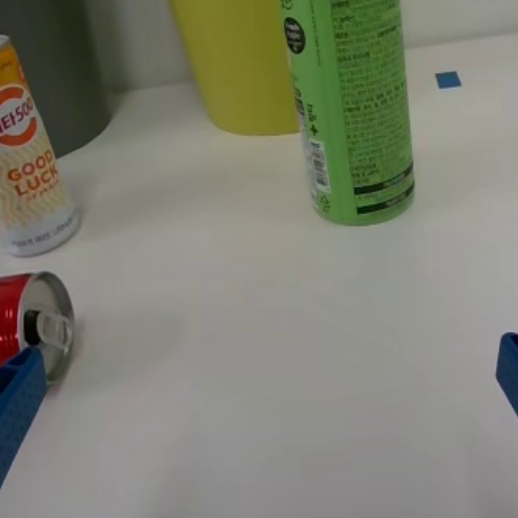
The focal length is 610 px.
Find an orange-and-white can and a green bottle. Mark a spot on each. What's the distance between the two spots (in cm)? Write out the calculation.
Orange-and-white can: pixel (0, 145), depth ≈ 36.2 cm
Green bottle: pixel (344, 46), depth ≈ 30.8 cm
Offset in the image plane ≈ 20.3 cm
Depth offset = 36.2 - 30.8 = 5.4 cm
Straight-line distance = sqrt(offset in the image plane^2 + depth offset^2) = sqrt(20.3^2 + 5.4^2) = 21.0 cm
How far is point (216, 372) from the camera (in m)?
0.279
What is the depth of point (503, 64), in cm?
54.7
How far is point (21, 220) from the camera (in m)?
0.384
